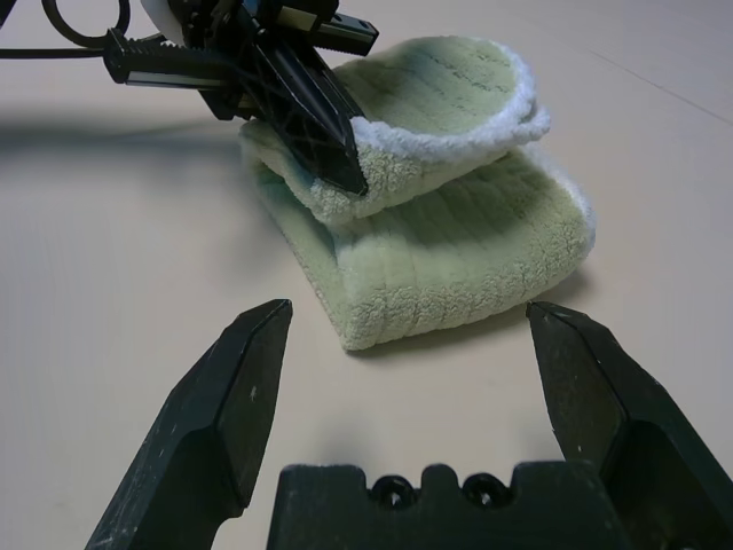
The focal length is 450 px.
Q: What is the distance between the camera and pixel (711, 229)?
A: Its depth is about 25.3 centimeters.
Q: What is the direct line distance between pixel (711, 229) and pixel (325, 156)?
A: It comes to 22.7 centimeters.
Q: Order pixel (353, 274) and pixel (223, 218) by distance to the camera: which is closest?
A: Going with pixel (353, 274).
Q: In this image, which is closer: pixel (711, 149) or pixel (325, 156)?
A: I'd say pixel (325, 156).
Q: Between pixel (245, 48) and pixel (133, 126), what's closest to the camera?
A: Pixel (245, 48).
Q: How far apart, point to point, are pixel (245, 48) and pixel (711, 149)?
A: Looks like 32.3 centimeters.
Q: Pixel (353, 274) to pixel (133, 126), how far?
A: About 20.2 centimeters apart.
